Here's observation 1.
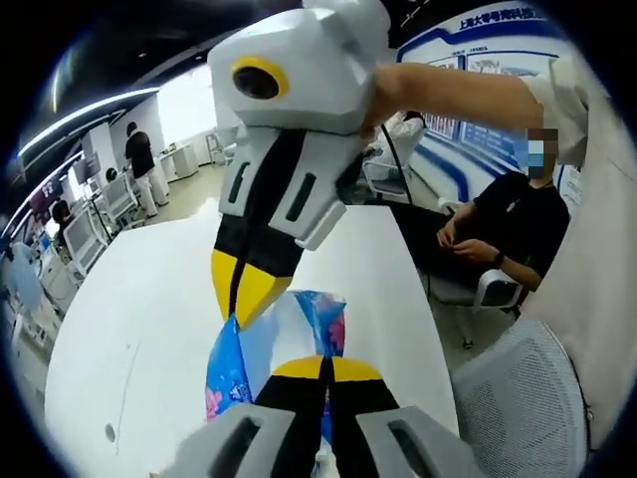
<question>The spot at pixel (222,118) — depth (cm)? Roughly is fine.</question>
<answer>303 centimetres.</answer>
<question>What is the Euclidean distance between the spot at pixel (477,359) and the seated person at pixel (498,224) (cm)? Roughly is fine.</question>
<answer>74 centimetres.</answer>
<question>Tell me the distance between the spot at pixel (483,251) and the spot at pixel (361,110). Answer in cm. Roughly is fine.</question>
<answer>76 centimetres.</answer>
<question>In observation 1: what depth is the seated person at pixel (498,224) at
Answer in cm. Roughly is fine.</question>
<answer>67 centimetres.</answer>
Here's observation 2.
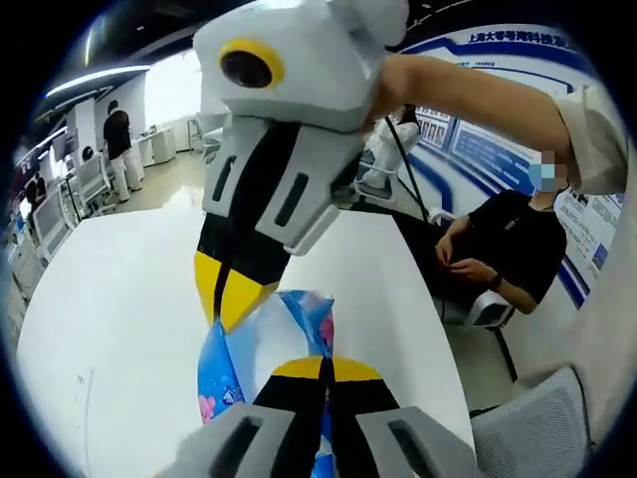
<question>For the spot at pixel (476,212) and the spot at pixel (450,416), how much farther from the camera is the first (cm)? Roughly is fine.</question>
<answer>61 centimetres.</answer>
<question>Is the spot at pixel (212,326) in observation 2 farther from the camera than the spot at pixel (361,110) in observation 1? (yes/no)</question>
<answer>Yes.</answer>
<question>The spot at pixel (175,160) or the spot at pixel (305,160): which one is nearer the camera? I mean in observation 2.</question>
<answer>The spot at pixel (305,160).</answer>
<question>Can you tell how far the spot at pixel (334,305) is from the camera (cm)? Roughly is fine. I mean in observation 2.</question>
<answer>30 centimetres.</answer>
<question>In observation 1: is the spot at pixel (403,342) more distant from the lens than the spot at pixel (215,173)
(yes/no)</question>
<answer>No.</answer>
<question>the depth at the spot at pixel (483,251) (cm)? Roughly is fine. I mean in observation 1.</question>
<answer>60 centimetres.</answer>
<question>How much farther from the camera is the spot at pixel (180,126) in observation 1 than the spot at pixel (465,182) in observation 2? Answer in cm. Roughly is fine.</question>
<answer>137 centimetres.</answer>
